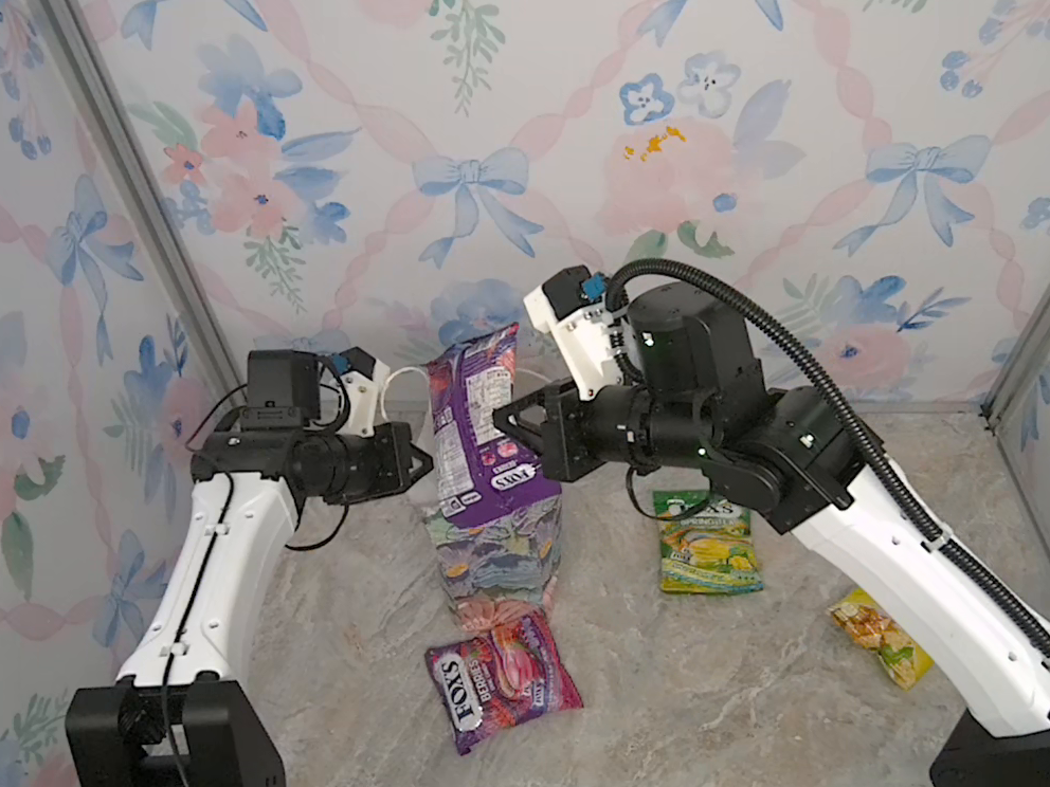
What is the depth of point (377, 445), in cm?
75.2
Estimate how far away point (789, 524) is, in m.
0.497
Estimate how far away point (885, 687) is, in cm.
94.1
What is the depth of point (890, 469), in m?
0.459
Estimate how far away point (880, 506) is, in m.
0.470
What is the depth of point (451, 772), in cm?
87.7
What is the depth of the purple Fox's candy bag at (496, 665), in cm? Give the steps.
True size ≈ 14.2 cm
Edge pixels: (438, 687), (553, 643)
Apparent size = √((553 - 438)² + (687 - 643)²) = 123 px
Focal length ≈ 790 px
Depth = focal length × true size / apparent size = 790 × 14.2 / 123 = 91.2 cm
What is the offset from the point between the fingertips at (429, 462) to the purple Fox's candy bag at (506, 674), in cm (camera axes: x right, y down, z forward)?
7.8, 24.2, 6.3
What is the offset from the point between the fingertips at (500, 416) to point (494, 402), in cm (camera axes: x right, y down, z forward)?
-0.4, -1.1, -0.1
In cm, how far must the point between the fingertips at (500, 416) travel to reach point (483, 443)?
3.3
